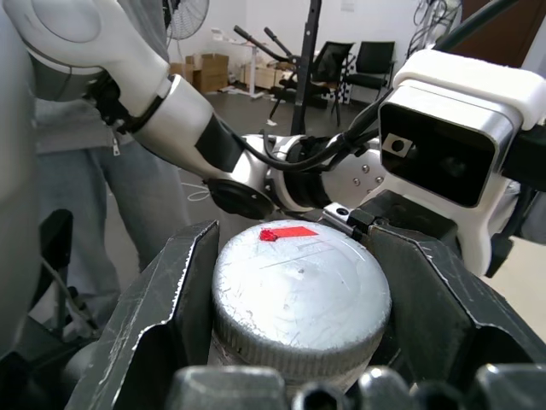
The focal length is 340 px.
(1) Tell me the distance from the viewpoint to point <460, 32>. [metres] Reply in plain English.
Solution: The distance from the camera to point <460, 32> is 0.148 m.
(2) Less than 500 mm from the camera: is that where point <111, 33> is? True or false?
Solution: true
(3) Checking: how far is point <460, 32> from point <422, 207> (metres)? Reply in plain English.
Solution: The segment joining point <460, 32> and point <422, 207> has a length of 0.079 m.
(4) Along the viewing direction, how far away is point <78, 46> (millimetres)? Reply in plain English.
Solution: Looking through the camera, point <78, 46> is about 211 mm away.
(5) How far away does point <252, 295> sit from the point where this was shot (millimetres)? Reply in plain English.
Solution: From the viewpoint of this photo, point <252, 295> is 76 mm away.
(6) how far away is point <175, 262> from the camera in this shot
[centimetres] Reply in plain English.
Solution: Point <175, 262> is at a depth of 7.3 cm.
